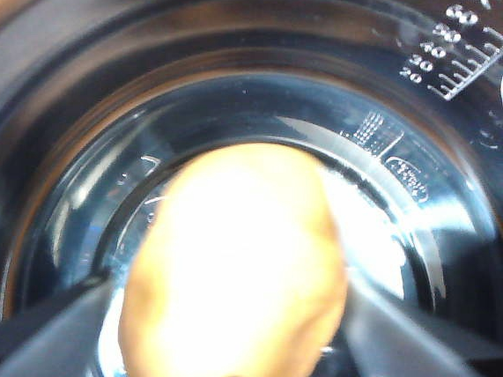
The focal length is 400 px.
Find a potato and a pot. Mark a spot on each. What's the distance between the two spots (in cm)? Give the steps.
Potato: pixel (234, 271), depth ~ 8.8 cm
Pot: pixel (19, 121), depth ~ 12.8 cm
Gap in the image plane ~ 7.9 cm
Depth gap = 12.8 - 8.8 = 4.0 cm
Distance = sqrt(gap in the image plane**2 + depth gap**2) = sqrt(7.9**2 + 4.0**2) = 8.9 cm
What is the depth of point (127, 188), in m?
0.163
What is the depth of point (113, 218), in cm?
16.4
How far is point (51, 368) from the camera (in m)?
0.075
